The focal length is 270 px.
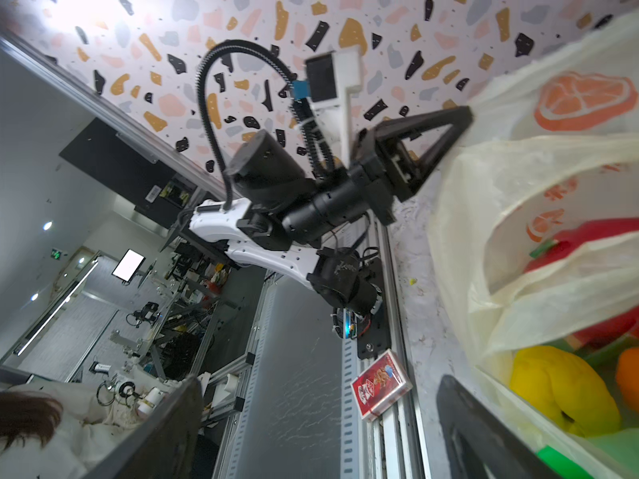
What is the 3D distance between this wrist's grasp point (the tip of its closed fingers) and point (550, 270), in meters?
0.164

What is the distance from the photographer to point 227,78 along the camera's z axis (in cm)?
59.7

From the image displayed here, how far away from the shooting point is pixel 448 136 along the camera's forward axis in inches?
9.35

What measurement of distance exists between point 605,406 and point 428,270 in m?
0.292

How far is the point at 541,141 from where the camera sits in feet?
0.570

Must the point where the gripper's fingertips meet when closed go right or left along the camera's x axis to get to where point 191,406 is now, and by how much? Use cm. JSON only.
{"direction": "left", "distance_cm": 4.0}

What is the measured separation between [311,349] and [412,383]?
27.3 centimetres

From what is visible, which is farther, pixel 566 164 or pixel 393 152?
pixel 393 152

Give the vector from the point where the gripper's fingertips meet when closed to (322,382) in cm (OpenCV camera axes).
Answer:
(0.8, 21.7, 44.1)

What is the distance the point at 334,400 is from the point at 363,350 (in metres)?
0.101

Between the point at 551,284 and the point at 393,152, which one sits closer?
the point at 551,284

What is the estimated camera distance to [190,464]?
8.5cm

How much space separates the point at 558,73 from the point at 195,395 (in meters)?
0.253

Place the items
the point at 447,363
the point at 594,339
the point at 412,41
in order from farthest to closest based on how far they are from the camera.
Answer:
the point at 412,41 > the point at 447,363 > the point at 594,339

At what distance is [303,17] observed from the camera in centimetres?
51.8

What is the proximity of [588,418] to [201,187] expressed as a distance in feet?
2.623

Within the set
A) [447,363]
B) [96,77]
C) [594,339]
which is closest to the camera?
[594,339]

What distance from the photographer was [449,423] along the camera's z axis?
0.085 meters

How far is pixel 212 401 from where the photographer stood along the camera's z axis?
0.845m

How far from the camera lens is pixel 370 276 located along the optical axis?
1.880 ft

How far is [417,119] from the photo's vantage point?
23.6 centimetres

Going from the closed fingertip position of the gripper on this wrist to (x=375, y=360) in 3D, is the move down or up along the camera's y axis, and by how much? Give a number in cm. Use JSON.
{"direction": "down", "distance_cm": 13.6}

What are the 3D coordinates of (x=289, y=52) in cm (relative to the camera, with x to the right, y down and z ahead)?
(-6.3, -36.5, 55.6)

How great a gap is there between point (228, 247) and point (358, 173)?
36.6cm

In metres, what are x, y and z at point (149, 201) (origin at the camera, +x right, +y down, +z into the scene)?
(-0.504, -0.105, 0.794)

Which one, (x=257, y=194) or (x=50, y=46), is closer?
(x=257, y=194)

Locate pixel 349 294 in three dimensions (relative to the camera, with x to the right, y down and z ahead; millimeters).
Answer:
(53, 92, 475)
